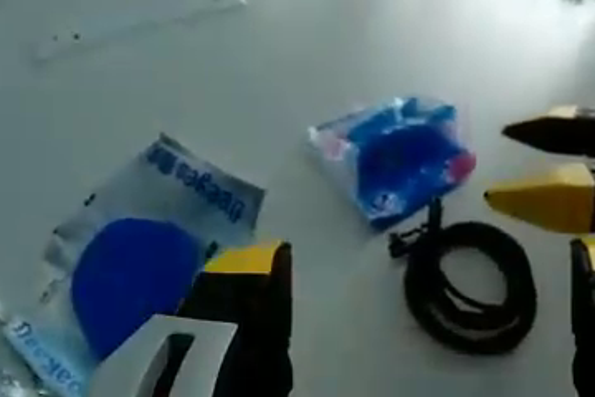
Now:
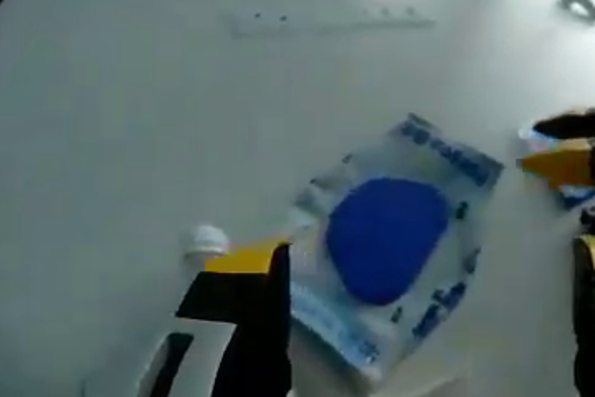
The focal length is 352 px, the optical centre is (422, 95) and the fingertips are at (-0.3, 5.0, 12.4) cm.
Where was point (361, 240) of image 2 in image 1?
[105, 295]
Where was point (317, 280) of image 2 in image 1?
[66, 340]
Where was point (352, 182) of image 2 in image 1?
[96, 227]
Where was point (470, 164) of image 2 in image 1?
[221, 192]
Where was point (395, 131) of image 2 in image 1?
[141, 158]
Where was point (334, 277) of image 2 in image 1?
[80, 337]
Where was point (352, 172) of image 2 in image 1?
[95, 215]
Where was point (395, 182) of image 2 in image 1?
[138, 223]
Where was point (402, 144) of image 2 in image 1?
[146, 175]
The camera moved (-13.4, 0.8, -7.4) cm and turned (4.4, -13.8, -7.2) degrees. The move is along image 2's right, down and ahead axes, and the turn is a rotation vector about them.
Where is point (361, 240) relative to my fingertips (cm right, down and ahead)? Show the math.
In image 1: (105, 295)
Lens distortion: too large to triangulate
Depth ≈ 22.5 cm
Right of the camera ≈ -4.2 cm
Down from the camera ≈ 9.9 cm
From the fingertips = (right, down, depth) - fingertips = (-4.2, 9.9, 22.5) - (-0.3, 5.0, 12.4) = (-3.9, 4.9, 10.1) cm
Would closing now pinch that exact spot? no
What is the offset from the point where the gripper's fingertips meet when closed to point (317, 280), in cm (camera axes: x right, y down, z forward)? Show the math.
In image 1: (66, 340)
Lens distortion: too large to triangulate
Depth ≈ 19.3 cm
Right of the camera ≈ -6.6 cm
Down from the camera ≈ 11.6 cm
From the fingertips = (right, down, depth) - fingertips = (-6.6, 11.6, 19.3) - (-0.3, 5.0, 12.4) = (-6.3, 6.6, 6.9) cm
Would closing now pinch that exact spot? no
